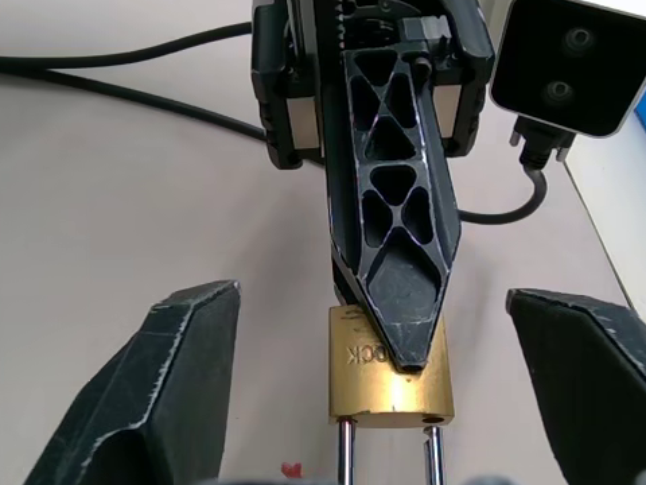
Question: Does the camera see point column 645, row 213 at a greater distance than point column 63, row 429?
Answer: Yes

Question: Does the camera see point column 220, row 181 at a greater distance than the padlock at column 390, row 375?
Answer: Yes

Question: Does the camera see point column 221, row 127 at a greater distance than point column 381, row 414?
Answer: Yes

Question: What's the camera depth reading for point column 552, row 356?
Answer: Its depth is about 9.0cm.

